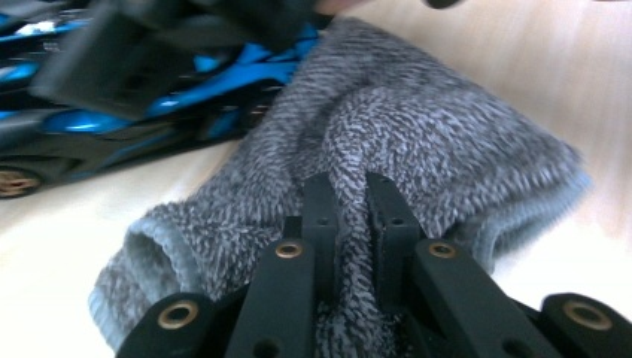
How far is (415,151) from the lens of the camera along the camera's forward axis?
0.096m

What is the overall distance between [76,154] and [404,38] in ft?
0.495

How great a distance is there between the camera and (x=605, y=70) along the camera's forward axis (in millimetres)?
171

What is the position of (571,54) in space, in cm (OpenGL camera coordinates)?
(13.8, 6.7, -17.3)

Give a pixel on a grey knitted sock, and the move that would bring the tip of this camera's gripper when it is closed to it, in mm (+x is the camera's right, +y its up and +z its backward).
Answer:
[418,142], offset (21, 18, 17)

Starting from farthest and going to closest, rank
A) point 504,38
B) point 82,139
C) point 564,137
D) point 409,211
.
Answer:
point 504,38 → point 564,137 → point 82,139 → point 409,211

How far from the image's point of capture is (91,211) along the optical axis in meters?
0.114

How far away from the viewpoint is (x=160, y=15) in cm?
6.7

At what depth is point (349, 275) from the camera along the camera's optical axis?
8.1cm

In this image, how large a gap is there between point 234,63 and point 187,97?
0.070ft

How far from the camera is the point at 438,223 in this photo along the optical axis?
8.9cm

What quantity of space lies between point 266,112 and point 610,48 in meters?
0.199

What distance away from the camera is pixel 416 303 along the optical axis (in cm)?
7.2

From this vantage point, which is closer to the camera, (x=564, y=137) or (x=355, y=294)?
(x=355, y=294)

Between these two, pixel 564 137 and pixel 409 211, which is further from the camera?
pixel 564 137

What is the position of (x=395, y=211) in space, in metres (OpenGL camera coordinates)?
(0.019, -0.008, -0.078)

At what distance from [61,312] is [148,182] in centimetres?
4.8

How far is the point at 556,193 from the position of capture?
0.088 m
